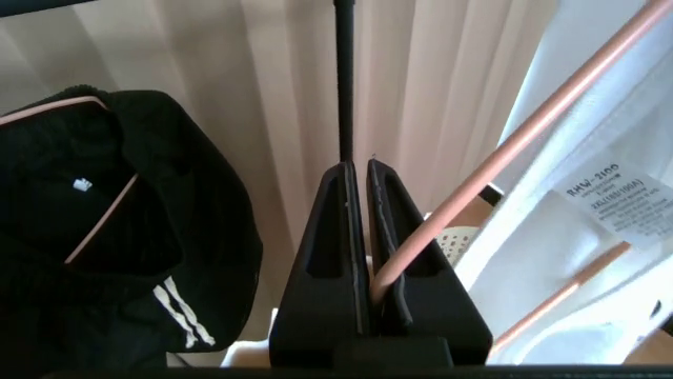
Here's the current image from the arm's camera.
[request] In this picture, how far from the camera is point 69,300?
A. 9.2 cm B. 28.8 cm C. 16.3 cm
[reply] B. 28.8 cm
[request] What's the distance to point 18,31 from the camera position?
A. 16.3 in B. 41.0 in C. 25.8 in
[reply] A. 16.3 in
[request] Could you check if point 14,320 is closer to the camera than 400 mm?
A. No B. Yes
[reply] B. Yes
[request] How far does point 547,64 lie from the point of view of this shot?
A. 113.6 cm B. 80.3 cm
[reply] A. 113.6 cm
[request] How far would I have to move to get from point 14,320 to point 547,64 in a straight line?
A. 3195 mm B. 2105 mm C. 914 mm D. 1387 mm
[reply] D. 1387 mm
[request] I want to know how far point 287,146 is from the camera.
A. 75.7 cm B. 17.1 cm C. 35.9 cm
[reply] A. 75.7 cm
